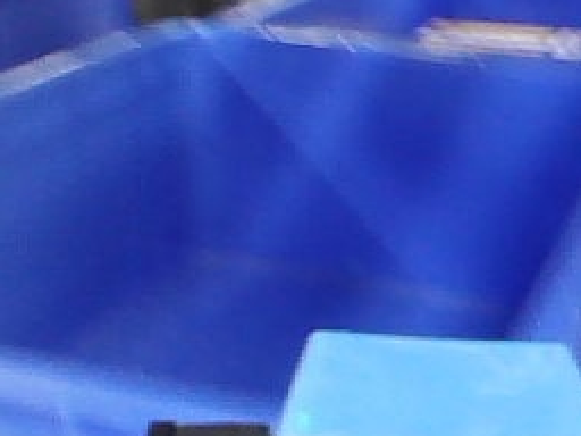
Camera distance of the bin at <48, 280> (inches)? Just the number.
24.8
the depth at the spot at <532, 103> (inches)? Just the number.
25.7
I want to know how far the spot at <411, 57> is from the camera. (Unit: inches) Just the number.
26.9
